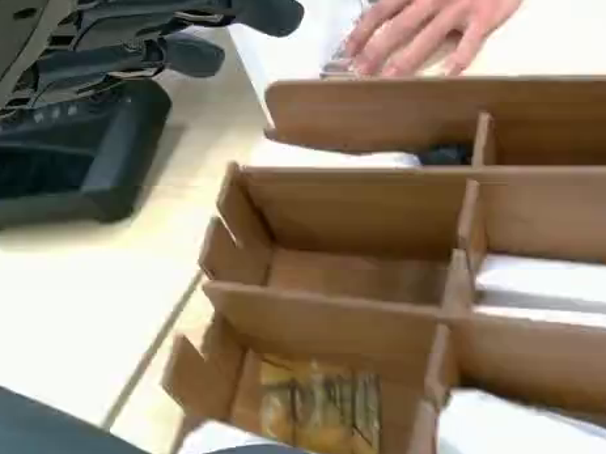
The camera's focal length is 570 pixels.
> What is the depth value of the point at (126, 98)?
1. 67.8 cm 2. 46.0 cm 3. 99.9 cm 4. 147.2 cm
2. 46.0 cm
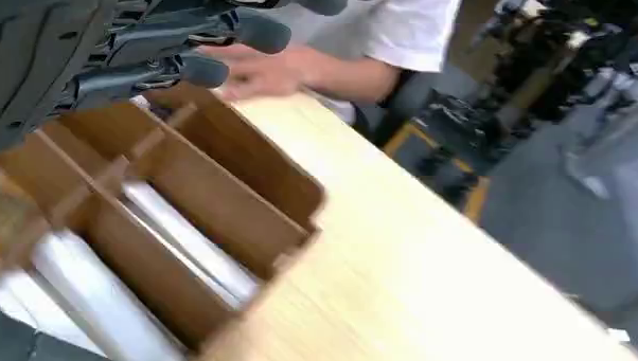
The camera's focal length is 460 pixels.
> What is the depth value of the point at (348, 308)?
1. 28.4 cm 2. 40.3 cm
2. 40.3 cm
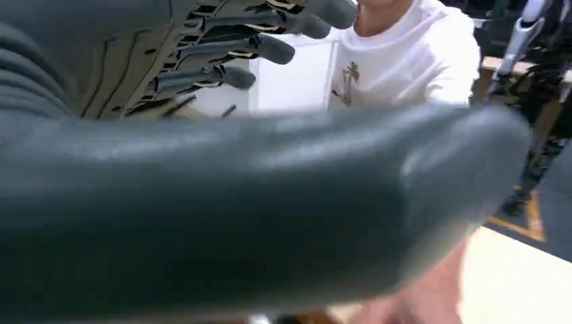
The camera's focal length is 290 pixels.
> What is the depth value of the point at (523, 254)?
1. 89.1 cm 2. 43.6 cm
2. 43.6 cm
